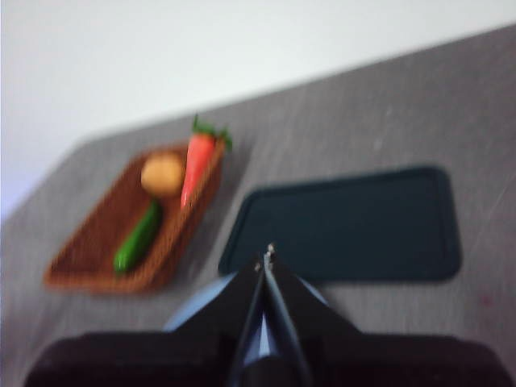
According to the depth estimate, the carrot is 0.551 metres from the camera.
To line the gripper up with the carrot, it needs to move 0.095 metres left.
